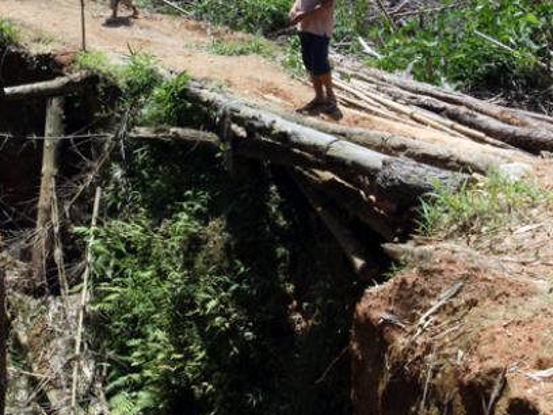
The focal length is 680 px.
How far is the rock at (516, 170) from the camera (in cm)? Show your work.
Edges: (497, 168), (530, 174)
Actual size ≈ 21.7 cm
Size in the image = sqrt((530 - 497)^2 + (174 - 168)^2) = 34 px
Distance from the camera = focal length * actual size / size in the image = 680 * 21.7 / 34 = 434.0 cm
